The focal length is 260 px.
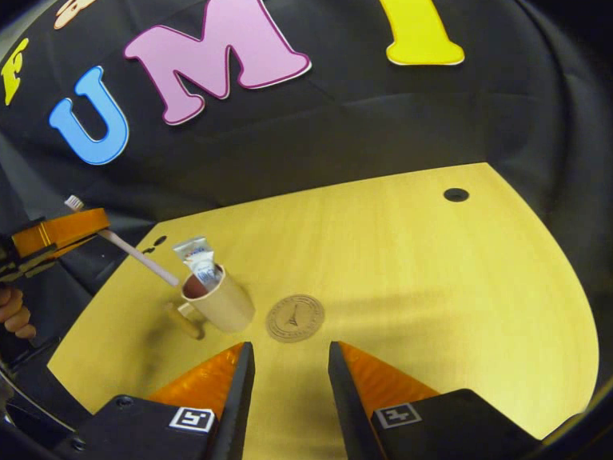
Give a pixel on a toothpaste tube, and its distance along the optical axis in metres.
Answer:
[198, 260], 0.310 metres

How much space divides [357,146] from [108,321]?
2.518ft

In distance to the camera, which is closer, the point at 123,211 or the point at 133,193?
the point at 133,193

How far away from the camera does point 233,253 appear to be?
52.9cm

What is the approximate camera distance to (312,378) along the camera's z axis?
24.7 cm

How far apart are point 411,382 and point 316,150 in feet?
1.825

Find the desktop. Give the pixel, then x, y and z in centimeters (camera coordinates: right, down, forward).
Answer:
(427, 299), at (15.2, 9.7, 28.6)

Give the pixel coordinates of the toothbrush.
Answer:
(136, 254)

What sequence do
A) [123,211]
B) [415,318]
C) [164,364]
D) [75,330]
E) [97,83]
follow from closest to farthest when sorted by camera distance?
[415,318], [164,364], [97,83], [75,330], [123,211]

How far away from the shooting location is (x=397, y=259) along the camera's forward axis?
14.30 inches

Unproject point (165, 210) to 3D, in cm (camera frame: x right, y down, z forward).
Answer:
(-47.0, -7.6, 77.0)

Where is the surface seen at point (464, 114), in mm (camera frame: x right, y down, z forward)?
(347, -281, 424)

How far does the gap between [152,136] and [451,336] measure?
75.5 centimetres

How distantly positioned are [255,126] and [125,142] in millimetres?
378

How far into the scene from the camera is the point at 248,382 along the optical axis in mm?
106

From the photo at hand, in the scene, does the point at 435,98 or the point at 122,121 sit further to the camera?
the point at 122,121

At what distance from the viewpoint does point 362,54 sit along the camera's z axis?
37.5cm

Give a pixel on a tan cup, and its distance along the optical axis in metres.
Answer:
(224, 306), 0.319 metres

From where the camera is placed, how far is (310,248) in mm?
460

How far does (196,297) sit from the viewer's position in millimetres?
338

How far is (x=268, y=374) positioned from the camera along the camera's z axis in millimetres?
266

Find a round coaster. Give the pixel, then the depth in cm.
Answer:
(295, 318), 33.6 cm
